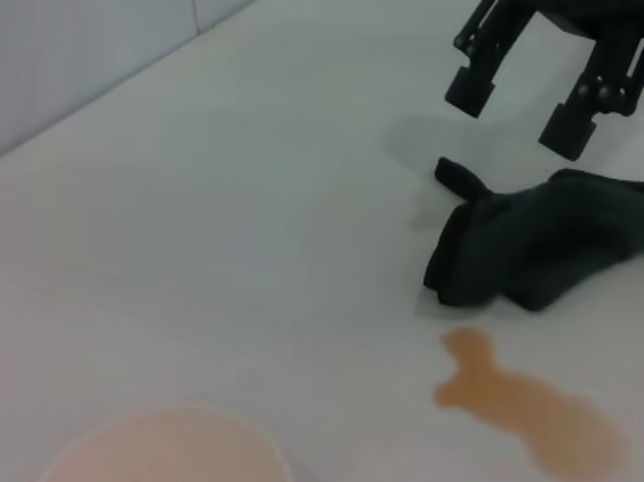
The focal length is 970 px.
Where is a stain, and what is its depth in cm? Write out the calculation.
Pixel: (531, 420)
Edges: (454, 364), (612, 472)
Size in the image = √((612 − 454)² + (472 − 364)²) = 191 px
Real size ≈ 7.7 cm
Depth = focal length × real size ÷ size in the image = 970 × 7.7 ÷ 191 = 39.1 cm
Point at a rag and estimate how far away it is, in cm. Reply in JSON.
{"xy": [555, 237], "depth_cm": 44.8}
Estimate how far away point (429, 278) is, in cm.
43.7
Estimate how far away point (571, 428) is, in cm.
37.9
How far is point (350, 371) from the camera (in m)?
0.41
